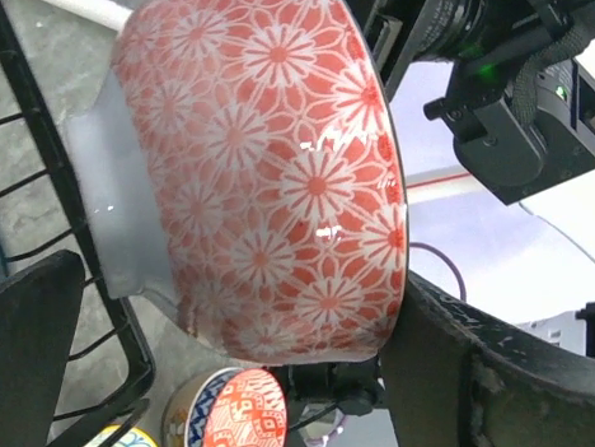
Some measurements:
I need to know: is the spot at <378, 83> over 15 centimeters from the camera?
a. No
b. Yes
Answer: a
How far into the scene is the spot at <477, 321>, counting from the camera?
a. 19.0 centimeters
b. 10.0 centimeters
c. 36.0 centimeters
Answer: b
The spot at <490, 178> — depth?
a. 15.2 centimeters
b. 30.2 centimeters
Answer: b
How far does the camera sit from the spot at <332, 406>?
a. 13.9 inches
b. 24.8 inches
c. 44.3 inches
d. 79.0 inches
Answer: b
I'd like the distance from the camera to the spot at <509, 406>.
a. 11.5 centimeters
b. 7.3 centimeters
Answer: b
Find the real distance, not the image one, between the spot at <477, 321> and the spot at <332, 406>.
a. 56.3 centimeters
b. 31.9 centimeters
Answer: a
